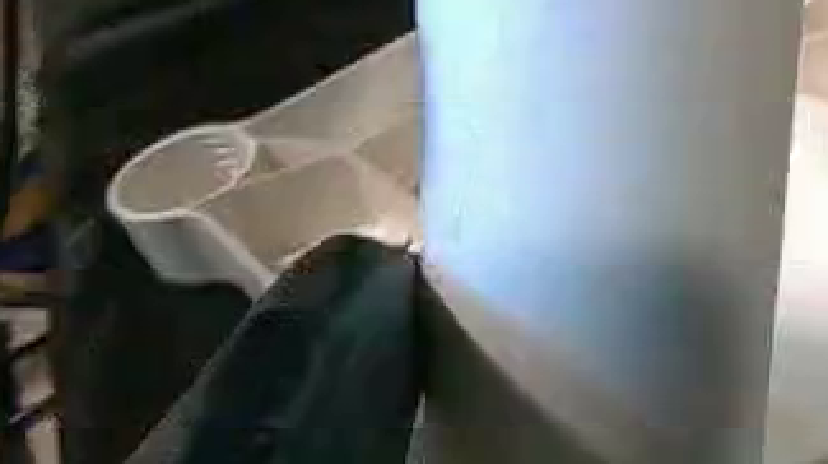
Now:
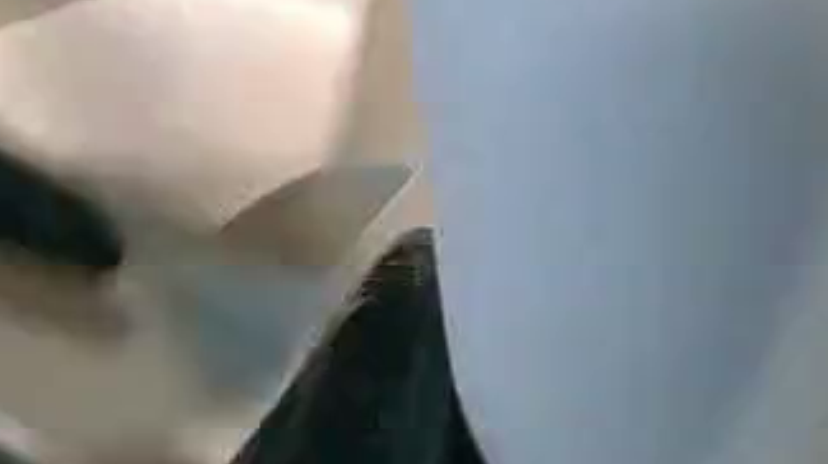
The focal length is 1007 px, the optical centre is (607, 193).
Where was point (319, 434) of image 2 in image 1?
on the gripper
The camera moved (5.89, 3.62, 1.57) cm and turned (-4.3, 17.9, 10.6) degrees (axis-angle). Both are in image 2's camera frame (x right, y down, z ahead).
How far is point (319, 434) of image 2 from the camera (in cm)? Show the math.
Match in image 1: it moves with the camera, so can't triangulate
Depth: about 6.5 cm
